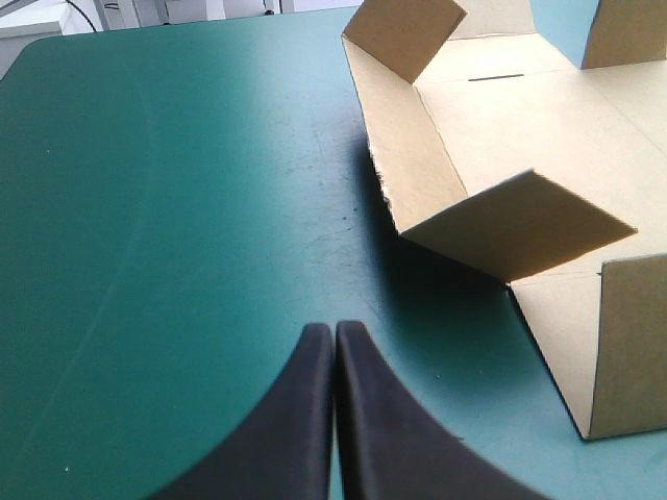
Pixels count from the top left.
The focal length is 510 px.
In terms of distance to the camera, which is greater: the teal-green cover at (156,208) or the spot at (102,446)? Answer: the teal-green cover at (156,208)
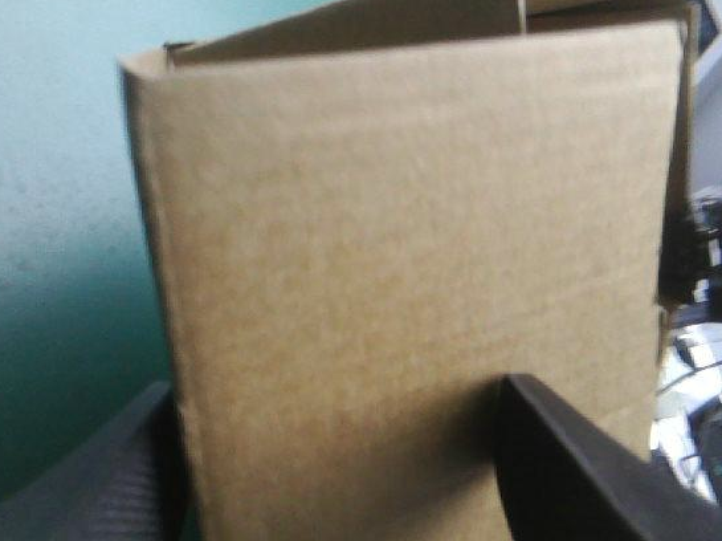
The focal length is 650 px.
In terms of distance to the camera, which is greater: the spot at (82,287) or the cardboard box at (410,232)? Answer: the spot at (82,287)
